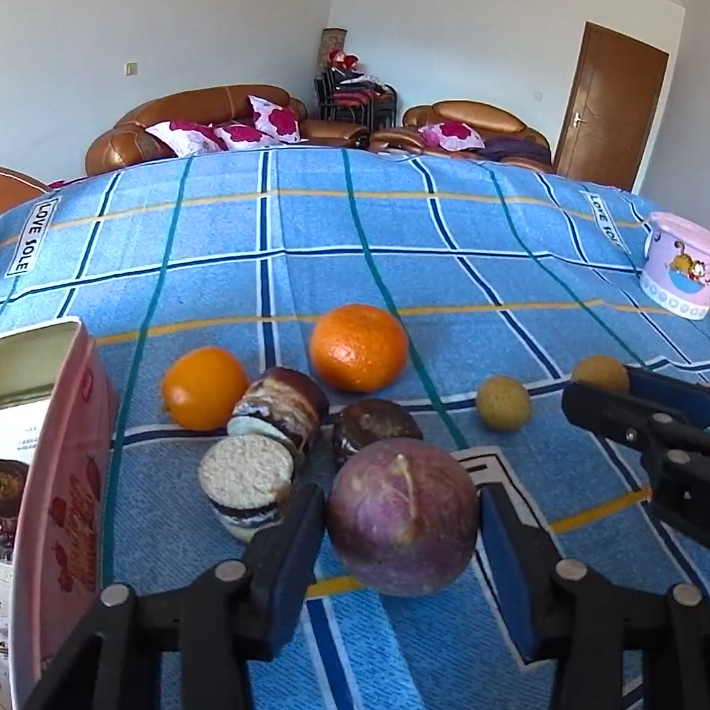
Would a gripper starting at the right edge of the image have less or more risk of hitting the open pink tin at 73,468 than one at the left edge?

less

If I'm looking into the lens and want the big purple passion fruit at 403,524 moved next to the cut fruit at 246,478, do I move it to my right or left?

right

Rotate the picture 270 degrees clockwise. Does the big purple passion fruit at 403,524 end up above or below the cut fruit at 246,478?

above

